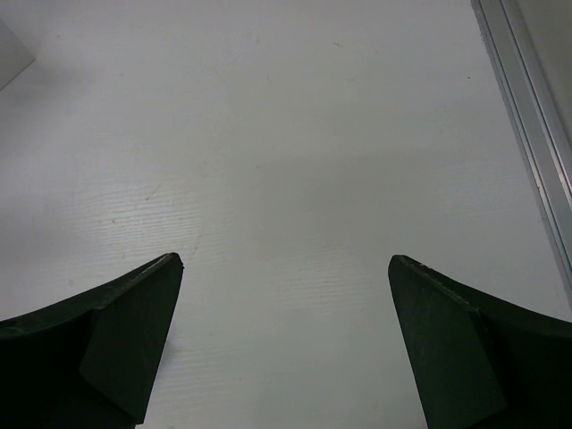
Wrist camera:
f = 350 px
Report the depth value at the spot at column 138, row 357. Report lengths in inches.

approximately 4.3 inches

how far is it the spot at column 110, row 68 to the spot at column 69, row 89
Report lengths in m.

approximately 0.046 meters

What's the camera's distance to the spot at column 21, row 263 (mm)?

approximately 302 millimeters

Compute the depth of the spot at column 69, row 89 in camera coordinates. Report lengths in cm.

approximately 35.2 centimeters

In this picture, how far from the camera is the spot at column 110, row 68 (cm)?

approximately 36.2 centimeters

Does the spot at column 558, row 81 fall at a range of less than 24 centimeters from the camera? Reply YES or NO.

NO

